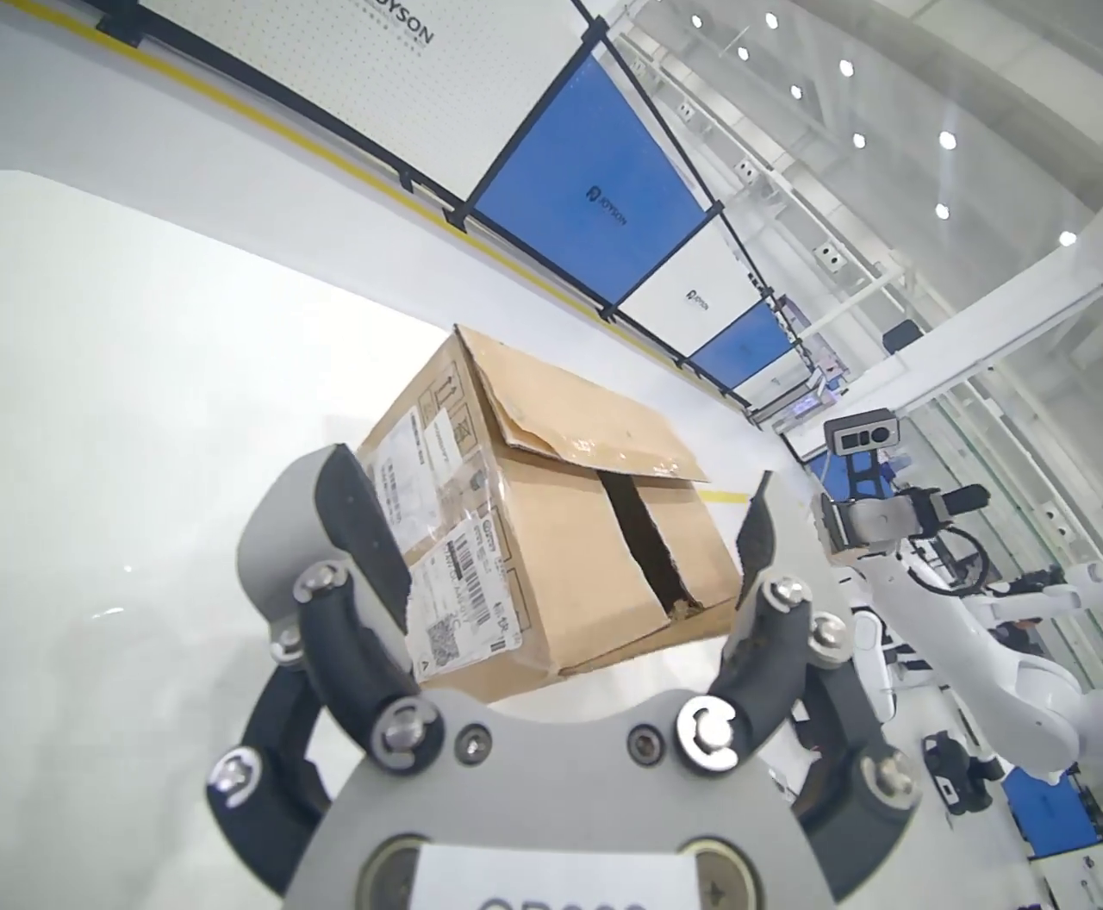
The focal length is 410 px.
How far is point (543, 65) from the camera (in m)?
1.79
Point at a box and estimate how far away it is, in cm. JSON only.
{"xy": [553, 529], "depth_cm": 25.9}
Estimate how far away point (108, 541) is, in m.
0.22
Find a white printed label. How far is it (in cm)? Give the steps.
Location: (461, 617)
Endpoints: (440, 543), (470, 662)
Size in the image = sqrt((470 - 440)**2 + (662 - 543)**2) = 123 px
Actual size ~ 7.6 cm
Depth = focal length * actual size / size in the image = 410 * 7.6 / 123 = 25.3 cm
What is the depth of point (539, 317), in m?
2.47
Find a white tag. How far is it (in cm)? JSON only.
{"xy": [453, 876], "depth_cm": 4.6}
